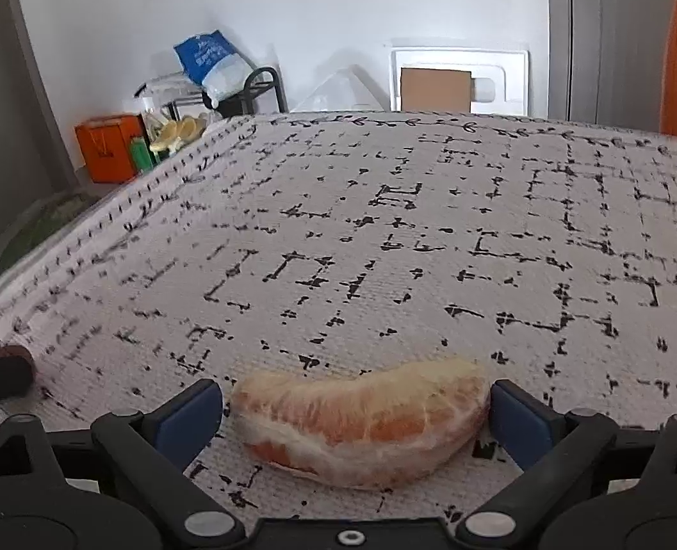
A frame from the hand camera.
Estimate depth: the tablecloth at pixel (465, 233). In cm, please.
approximately 23.0 cm
how far away is the peeled pomelo wedge at pixel (360, 429) from the camera in this shot
In cm, please.
approximately 12.9 cm
Let me know the depth of the surface at (446, 149). In cm, please.
approximately 31.6 cm
